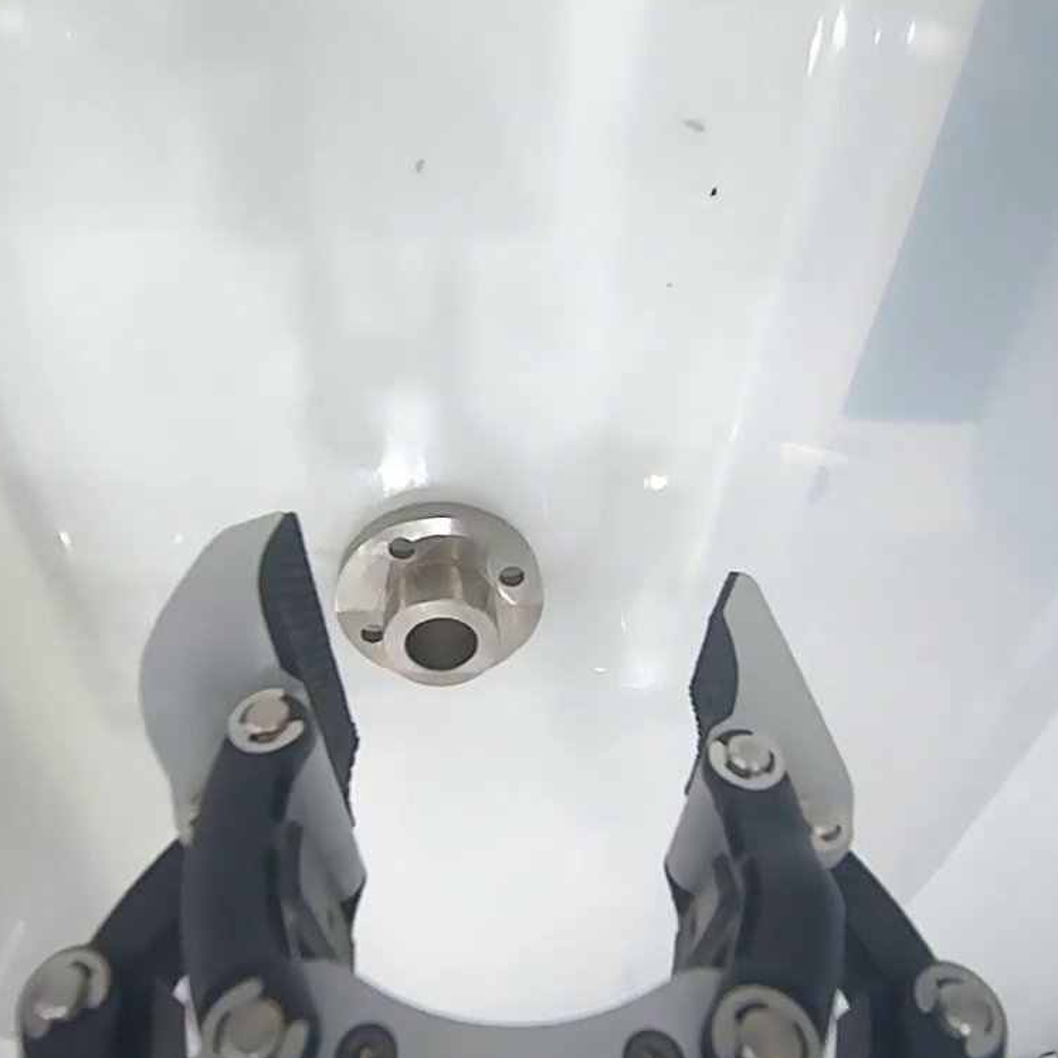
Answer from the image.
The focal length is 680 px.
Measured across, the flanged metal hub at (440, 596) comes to 5 cm.
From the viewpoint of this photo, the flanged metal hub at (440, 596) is 16 cm away.
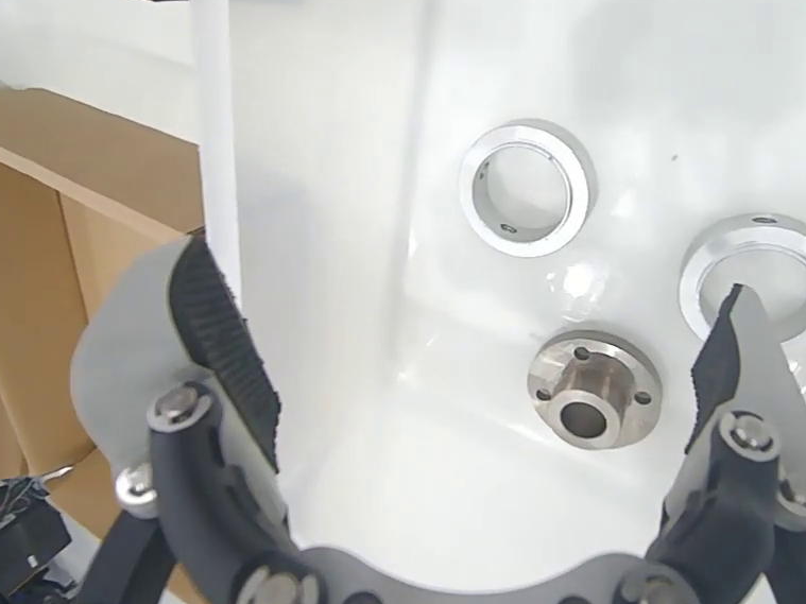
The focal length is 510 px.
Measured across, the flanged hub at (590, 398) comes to 6 cm.
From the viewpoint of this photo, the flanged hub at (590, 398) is 19 cm away.
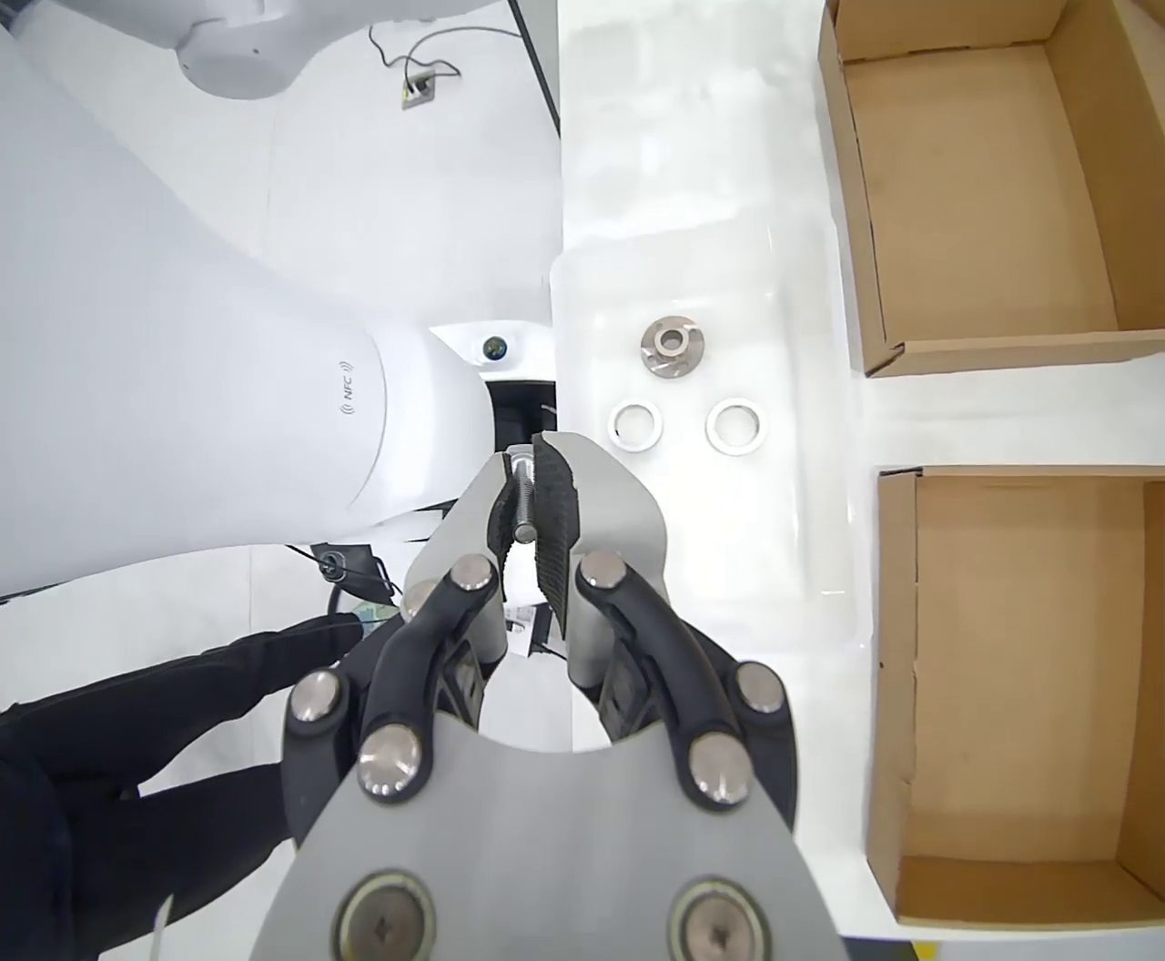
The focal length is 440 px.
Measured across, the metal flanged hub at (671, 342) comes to 6 cm.
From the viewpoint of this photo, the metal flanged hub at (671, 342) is 39 cm away.
